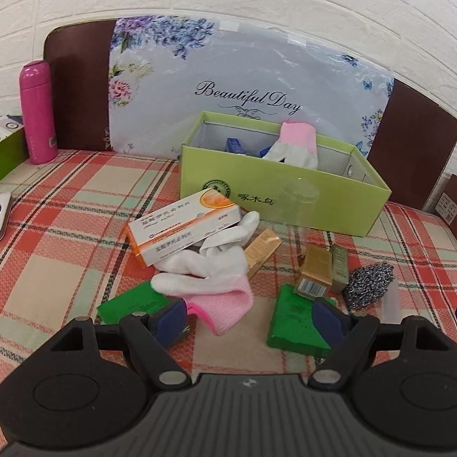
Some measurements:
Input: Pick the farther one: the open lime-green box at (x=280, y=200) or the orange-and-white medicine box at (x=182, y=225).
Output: The open lime-green box
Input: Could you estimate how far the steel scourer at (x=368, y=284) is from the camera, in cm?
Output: 26.7 cm
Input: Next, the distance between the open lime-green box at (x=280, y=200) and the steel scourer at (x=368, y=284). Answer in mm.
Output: 143 mm
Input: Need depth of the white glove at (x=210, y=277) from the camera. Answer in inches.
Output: 8.7 in
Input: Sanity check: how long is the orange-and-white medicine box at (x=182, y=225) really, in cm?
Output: 11.4 cm
